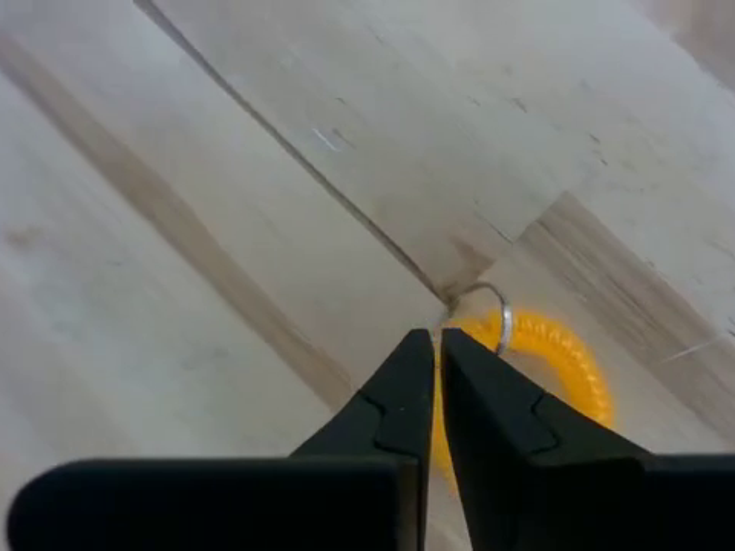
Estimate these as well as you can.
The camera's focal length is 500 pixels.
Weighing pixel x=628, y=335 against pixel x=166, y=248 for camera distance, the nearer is pixel x=628, y=335.
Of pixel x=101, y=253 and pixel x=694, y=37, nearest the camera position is pixel x=694, y=37.
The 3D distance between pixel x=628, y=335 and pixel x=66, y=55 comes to 185 millimetres.
